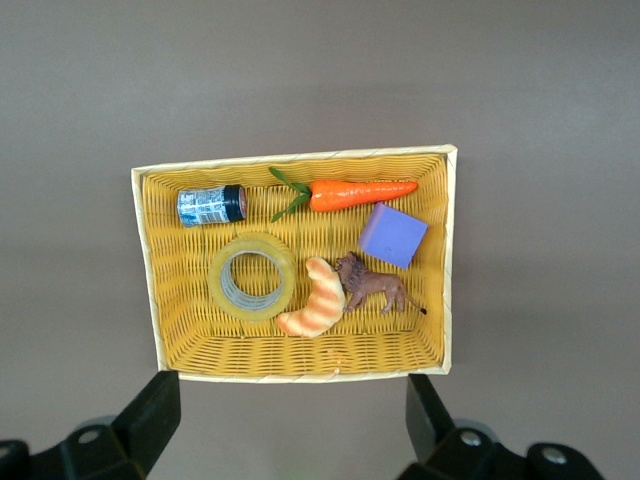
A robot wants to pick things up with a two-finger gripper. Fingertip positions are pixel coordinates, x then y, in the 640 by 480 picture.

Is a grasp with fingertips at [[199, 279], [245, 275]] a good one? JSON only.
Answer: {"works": true}

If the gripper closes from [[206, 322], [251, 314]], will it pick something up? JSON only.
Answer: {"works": false, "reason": "finger_hits_object"}

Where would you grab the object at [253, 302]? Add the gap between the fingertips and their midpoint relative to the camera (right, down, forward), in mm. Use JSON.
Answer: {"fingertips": [[270, 284], [295, 302]], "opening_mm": 43, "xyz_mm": [-54, 71, 531]}

